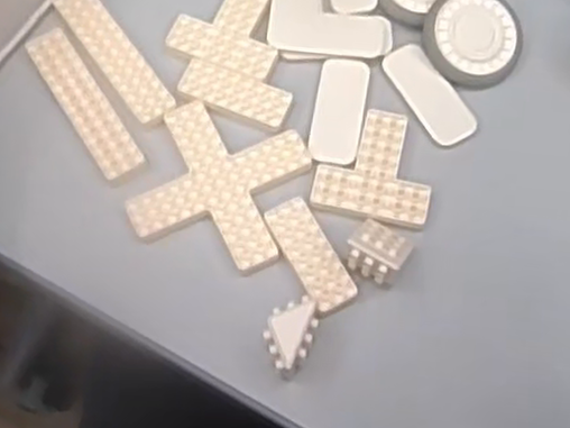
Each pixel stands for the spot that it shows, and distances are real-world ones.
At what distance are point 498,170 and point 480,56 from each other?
0.223ft

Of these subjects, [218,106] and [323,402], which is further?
[218,106]

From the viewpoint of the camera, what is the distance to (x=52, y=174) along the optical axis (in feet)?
1.494

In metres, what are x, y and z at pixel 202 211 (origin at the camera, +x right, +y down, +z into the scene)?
(-0.044, -0.001, 0.439)

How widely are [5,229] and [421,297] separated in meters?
0.227

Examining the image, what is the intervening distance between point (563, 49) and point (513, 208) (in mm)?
107

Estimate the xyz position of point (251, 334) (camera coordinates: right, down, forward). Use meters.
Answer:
(-0.017, 0.062, 0.419)

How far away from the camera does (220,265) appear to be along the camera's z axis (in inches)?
17.14

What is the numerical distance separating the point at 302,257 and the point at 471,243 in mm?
94

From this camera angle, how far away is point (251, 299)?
0.427 m

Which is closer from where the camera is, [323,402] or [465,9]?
[323,402]

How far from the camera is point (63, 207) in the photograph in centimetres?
44.8

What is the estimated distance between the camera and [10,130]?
0.464 m

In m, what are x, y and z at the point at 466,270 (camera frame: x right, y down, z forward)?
(0.099, 0.031, 0.439)

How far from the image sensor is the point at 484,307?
0.435m

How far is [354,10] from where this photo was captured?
1.601 feet

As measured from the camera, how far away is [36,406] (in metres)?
0.983

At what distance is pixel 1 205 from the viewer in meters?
0.450

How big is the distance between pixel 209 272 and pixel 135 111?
10.3 cm

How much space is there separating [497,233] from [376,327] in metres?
0.086
